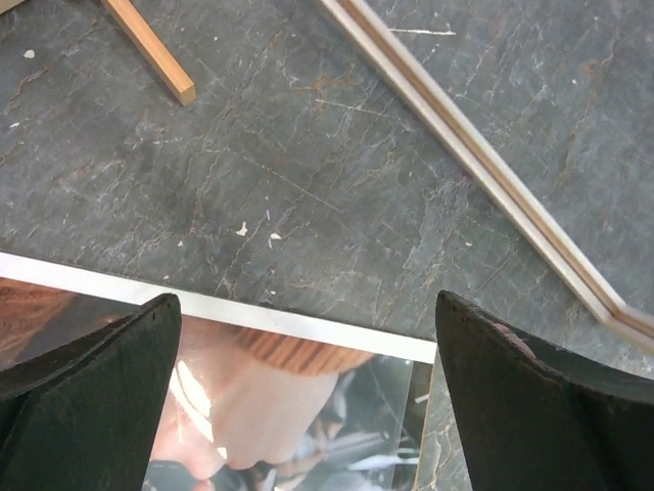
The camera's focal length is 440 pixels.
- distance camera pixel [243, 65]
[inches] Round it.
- 14 in
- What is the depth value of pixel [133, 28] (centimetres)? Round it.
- 31 cm
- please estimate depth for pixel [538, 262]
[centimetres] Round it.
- 38 cm
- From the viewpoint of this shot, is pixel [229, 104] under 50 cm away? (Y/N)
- Y
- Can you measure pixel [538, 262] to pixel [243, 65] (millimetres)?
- 292 mm
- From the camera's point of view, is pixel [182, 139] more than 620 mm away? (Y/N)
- N
